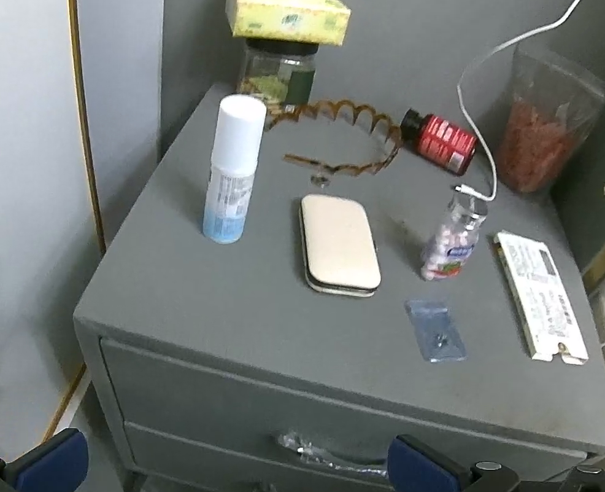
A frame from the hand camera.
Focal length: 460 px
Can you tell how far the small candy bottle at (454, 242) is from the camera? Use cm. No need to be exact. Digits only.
38

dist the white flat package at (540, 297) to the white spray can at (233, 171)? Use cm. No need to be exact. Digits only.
32

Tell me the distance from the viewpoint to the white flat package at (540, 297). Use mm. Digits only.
429

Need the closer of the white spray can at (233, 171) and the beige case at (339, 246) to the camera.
white spray can

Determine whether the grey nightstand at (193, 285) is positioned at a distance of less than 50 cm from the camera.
Yes.

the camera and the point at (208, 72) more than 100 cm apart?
No.

